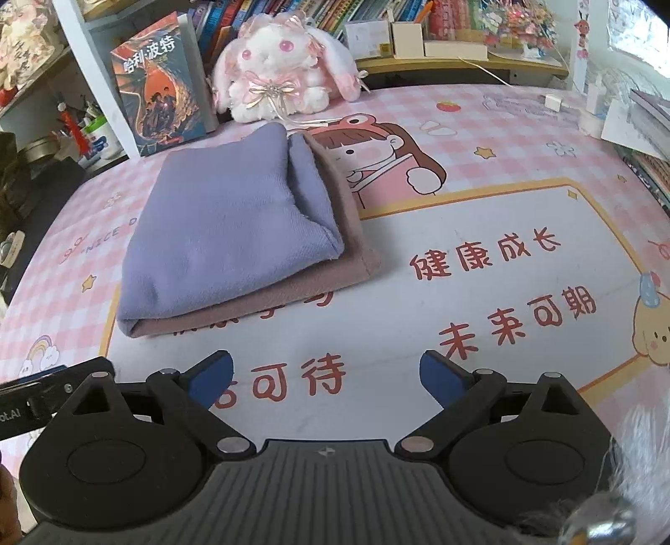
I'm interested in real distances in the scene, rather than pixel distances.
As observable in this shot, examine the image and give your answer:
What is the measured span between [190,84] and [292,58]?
166 millimetres

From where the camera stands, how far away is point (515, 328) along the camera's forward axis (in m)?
0.17

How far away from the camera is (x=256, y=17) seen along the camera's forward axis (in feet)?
1.04

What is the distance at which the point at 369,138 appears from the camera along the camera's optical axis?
0.34 m

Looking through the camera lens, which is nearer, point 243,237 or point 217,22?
point 243,237

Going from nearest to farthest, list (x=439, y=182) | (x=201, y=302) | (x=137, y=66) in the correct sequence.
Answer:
(x=201, y=302) < (x=439, y=182) < (x=137, y=66)

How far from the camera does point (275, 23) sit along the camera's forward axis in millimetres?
325

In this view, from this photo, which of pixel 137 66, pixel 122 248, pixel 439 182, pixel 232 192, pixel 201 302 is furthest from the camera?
pixel 137 66

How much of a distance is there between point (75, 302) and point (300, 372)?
0.29m

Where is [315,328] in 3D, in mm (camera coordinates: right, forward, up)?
(-6, 206, -33)

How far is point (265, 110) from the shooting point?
0.41 metres

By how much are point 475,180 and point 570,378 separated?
20.1 cm

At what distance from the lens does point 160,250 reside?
0.21 meters

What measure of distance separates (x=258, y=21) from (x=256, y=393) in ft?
1.51

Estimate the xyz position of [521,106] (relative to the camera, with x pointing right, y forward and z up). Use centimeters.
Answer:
(31.1, 36.2, 27.1)

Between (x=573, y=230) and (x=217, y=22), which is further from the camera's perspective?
(x=217, y=22)

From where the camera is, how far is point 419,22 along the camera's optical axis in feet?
1.27

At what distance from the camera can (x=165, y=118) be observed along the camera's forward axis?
1.394 ft

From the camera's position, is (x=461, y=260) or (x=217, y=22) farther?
(x=217, y=22)

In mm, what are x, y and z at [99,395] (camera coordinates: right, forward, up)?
(-62, 66, -32)

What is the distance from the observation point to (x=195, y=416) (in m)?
0.06

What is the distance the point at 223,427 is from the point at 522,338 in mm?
186

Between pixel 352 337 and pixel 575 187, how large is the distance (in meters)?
0.28
